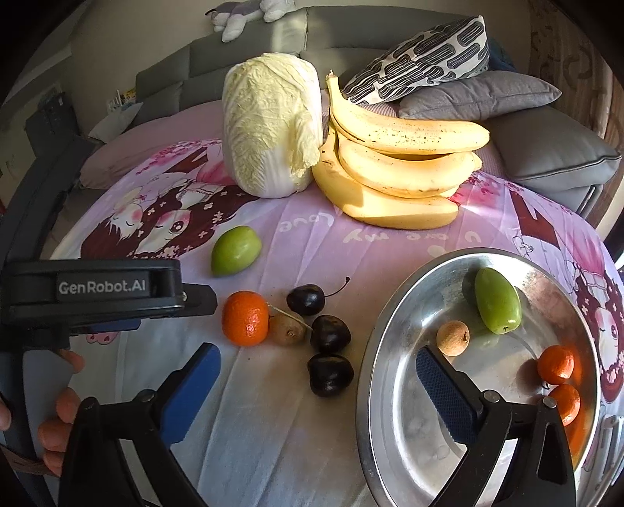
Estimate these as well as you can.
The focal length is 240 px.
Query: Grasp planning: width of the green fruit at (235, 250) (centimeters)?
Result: 5 centimetres
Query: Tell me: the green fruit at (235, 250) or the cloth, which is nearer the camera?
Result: the cloth
